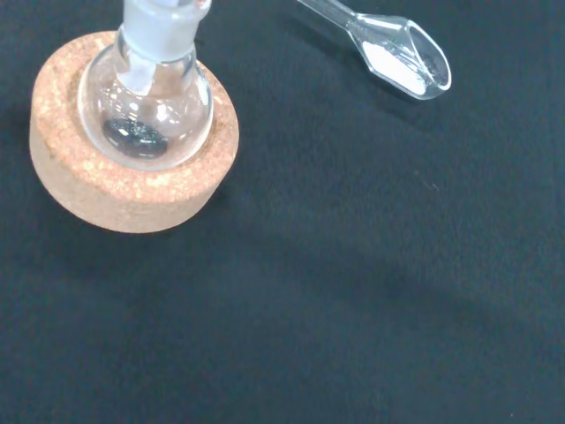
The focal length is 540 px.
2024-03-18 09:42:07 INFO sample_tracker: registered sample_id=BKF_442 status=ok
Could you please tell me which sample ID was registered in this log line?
BKF_442
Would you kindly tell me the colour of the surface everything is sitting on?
Very dark, almost black
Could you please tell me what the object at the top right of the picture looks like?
A clear, scoop-like item
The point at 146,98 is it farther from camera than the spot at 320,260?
no
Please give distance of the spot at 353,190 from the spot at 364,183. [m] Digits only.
0.009
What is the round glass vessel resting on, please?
A round cork ring
